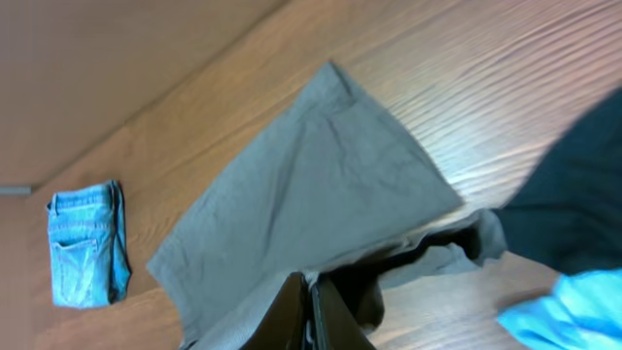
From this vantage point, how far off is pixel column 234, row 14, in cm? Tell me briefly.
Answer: In camera coordinates, pixel column 234, row 14 has a depth of 52.4 cm.
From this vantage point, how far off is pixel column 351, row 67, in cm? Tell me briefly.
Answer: In camera coordinates, pixel column 351, row 67 has a depth of 47.3 cm.
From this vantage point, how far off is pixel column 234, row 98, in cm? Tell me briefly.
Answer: In camera coordinates, pixel column 234, row 98 has a depth of 57.6 cm.
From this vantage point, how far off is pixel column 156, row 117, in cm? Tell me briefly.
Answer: In camera coordinates, pixel column 156, row 117 has a depth of 67.4 cm.
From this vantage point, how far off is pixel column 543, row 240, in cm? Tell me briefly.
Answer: In camera coordinates, pixel column 543, row 240 has a depth of 33.5 cm.
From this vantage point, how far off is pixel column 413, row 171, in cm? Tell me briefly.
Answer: In camera coordinates, pixel column 413, row 171 has a depth of 41.7 cm.
